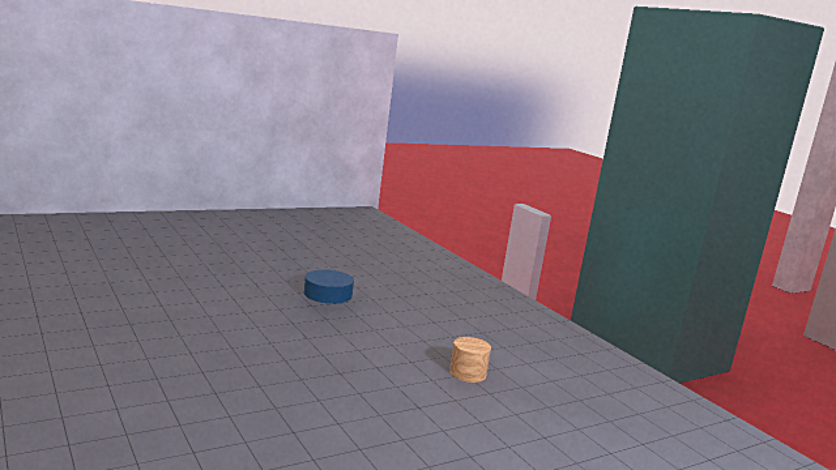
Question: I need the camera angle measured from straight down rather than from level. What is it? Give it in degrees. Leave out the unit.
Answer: 74

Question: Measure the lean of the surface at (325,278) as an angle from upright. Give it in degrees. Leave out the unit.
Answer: 89

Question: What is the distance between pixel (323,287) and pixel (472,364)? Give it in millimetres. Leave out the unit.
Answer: 214

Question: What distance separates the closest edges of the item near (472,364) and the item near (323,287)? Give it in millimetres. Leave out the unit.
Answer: 174

